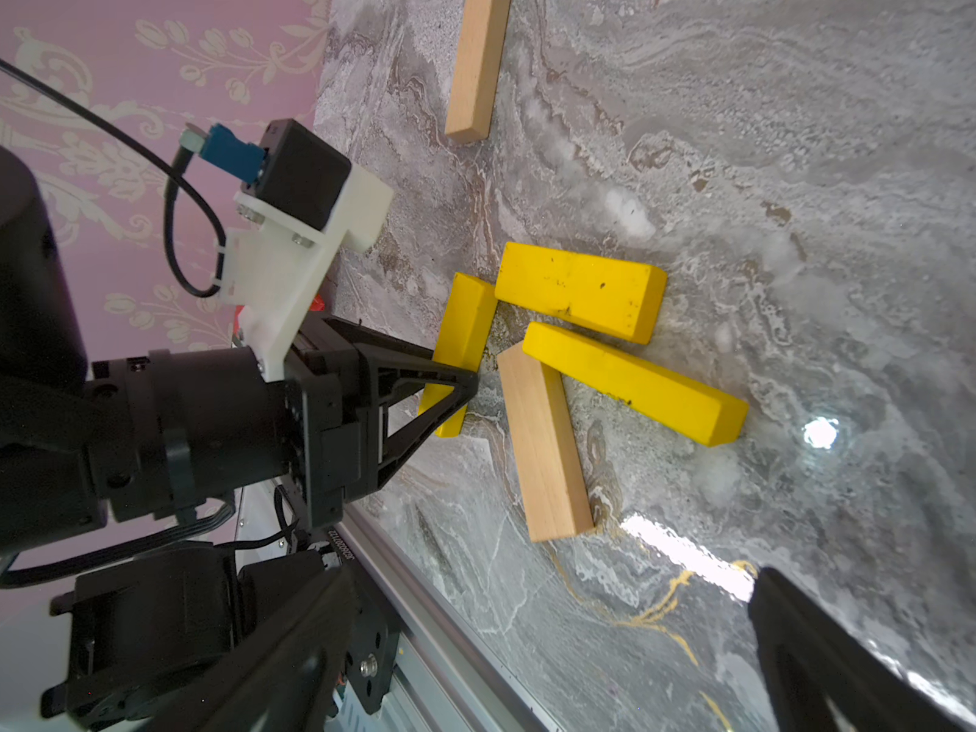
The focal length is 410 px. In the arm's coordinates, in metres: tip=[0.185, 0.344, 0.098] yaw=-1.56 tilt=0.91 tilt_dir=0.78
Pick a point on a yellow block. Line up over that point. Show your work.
Yellow block: at (686, 405)
Spot straight below the gripper: (697, 526)
Gap right in the picture ≈ 0.010 m, after correcting for the viewing angle (in raw pixels, the point is left of the landing spot)
Gap up in the picture ≈ 0.042 m
Picture right, in the arm's axes = (cos(yaw), sin(yaw)) = (cos(-1.56), sin(-1.56)) = (0.011, -1.000)
Picture up, in the arm's axes = (-sin(yaw), cos(yaw)) = (1.000, 0.011)
Move = gap right * picture right + gap up * picture up = 0.010 * (0.011, -1.000) + 0.042 * (1.000, 0.011) = (0.042, -0.010) m
Target = tip + move = (0.185, 0.344) + (0.042, -0.010) = (0.227, 0.334) m
Length of the move = sqrt(0.042^2 + (-0.010)^2) = 0.043 m
Already lined up (within 0.02 m)? 0.043 >= 0.02, so no
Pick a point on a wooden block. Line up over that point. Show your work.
Wooden block: at (552, 484)
Spot straight below the gripper: (697, 526)
Gap right in the picture ≈ -0.061 m
Gap up in the picture ≈ 0.010 m
Picture right, in the arm's axes = (cos(yaw), sin(yaw)) = (cos(-1.56), sin(-1.56)) = (0.011, -1.000)
Picture up, in the arm's axes = (-sin(yaw), cos(yaw)) = (1.000, 0.011)
Move = gap right * picture right + gap up * picture up = -0.061 * (0.011, -1.000) + 0.010 * (1.000, 0.011) = (0.009, 0.061) m
Target = tip + move = (0.185, 0.344) + (0.009, 0.061) = (0.194, 0.405) m
Length of the move = sqrt(0.009^2 + 0.061^2) = 0.062 m
Already lined up (within 0.02 m)? 0.062 >= 0.02, so no
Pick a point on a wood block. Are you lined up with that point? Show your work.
Wood block: at (466, 74)
Spot straight below the gripper: (697, 526)
Gap right in the picture ≈ -0.124 m
Gap up in the picture ≈ 0.235 m
Picture right, in the arm's axes = (cos(yaw), sin(yaw)) = (cos(-1.56), sin(-1.56)) = (0.011, -1.000)
Picture up, in the arm's axes = (-sin(yaw), cos(yaw)) = (1.000, 0.011)
Move = gap right * picture right + gap up * picture up = -0.124 * (0.011, -1.000) + 0.235 * (1.000, 0.011) = (0.234, 0.127) m
Target = tip + move = (0.185, 0.344) + (0.234, 0.127) = (0.419, 0.471) m
Length of the move = sqrt(0.234^2 + 0.127^2) = 0.266 m
Lined up (within 0.02 m)? 0.266 >= 0.02, so no
